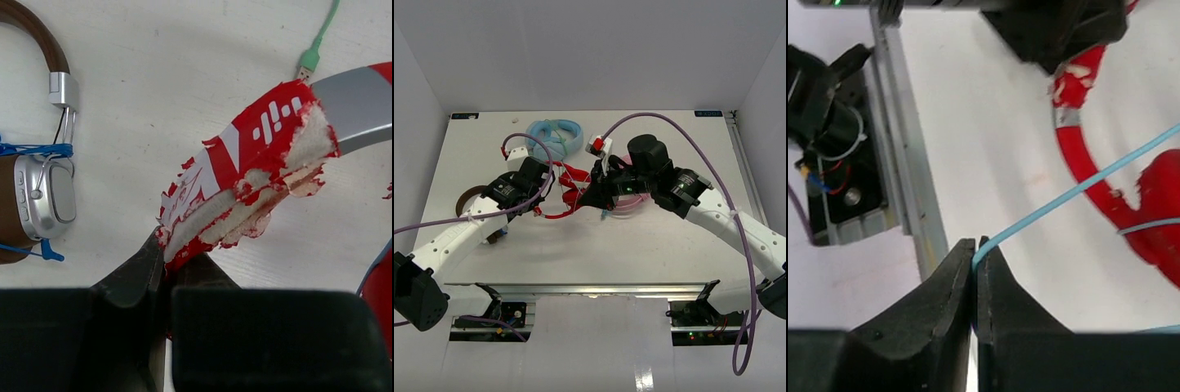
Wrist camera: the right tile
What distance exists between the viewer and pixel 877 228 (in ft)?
1.643

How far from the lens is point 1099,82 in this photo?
45.8cm

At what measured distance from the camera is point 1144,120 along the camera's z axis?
1.421ft

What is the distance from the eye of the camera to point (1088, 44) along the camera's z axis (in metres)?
0.275

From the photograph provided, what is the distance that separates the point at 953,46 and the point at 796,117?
200 mm

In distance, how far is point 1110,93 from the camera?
0.451 m

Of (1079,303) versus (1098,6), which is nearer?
(1098,6)

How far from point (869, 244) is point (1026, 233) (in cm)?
17.3

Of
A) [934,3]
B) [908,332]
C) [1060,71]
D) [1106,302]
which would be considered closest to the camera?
[908,332]

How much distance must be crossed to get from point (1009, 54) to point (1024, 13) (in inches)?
11.16

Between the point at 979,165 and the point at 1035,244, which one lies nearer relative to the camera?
the point at 1035,244

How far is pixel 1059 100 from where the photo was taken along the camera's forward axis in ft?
0.987

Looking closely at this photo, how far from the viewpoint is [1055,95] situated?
30.2 cm

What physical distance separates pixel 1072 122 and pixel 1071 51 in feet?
0.168

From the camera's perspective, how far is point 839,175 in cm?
52.3

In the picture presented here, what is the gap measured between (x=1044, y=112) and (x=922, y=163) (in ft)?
0.480

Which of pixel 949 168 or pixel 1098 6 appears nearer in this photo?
pixel 1098 6

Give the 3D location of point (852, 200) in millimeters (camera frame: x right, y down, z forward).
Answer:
(-143, 5, 511)

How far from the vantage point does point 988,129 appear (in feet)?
1.594

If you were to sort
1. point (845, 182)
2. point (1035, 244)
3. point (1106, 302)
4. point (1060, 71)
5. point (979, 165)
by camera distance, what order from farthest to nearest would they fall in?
point (845, 182) > point (979, 165) > point (1035, 244) > point (1106, 302) > point (1060, 71)

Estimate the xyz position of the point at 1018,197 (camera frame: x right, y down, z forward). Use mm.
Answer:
(34, 1, 455)

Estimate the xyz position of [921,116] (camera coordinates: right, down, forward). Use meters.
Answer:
(-0.070, -0.088, 0.520)

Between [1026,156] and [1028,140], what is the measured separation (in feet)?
0.058
